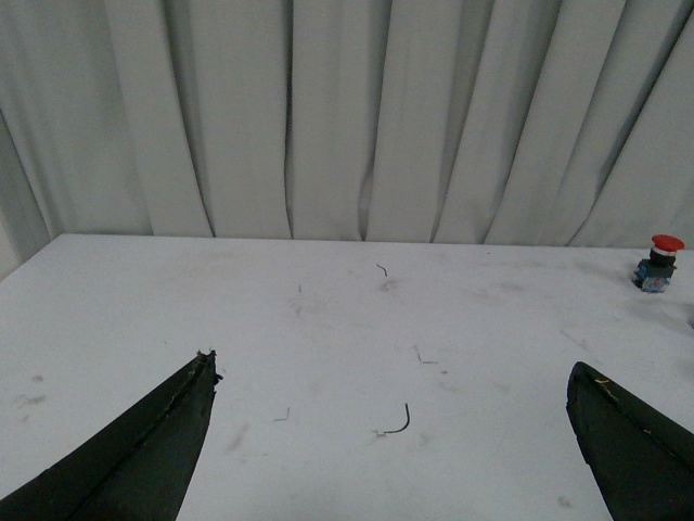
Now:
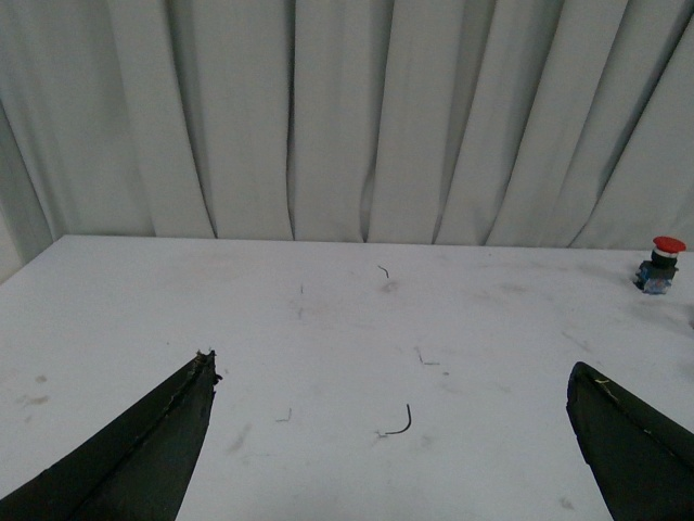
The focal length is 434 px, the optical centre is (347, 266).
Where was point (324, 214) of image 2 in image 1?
[323, 212]
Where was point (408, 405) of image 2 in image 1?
[406, 404]
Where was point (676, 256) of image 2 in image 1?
[674, 255]
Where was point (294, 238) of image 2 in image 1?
[292, 236]
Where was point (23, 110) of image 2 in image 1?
[19, 108]
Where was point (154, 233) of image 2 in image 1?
[152, 232]
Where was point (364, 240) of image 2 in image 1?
[363, 239]
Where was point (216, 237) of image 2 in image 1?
[214, 235]
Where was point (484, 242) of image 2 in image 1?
[482, 241]
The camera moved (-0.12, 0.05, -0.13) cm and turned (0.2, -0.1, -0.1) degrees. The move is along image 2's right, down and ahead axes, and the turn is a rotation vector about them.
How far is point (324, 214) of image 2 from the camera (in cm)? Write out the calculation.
In image 1: (323, 212)
Lens distortion: small
With the camera's turn undone = (323, 212) rotated by (-0.2, 0.1, 0.1) degrees = (324, 214)
Shift in x = 324 − 324 = 0 px, too small to triangulate
Depth by eye ≈ 65.9 cm
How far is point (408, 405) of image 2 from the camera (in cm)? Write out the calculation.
In image 1: (406, 404)
Lens distortion: small
With the camera's turn undone = (406, 404) rotated by (-0.2, 0.1, 0.1) degrees = (407, 406)
Shift in x = 407 − 408 = -1 px, too small to triangulate
Depth by eye ≈ 41.6 cm
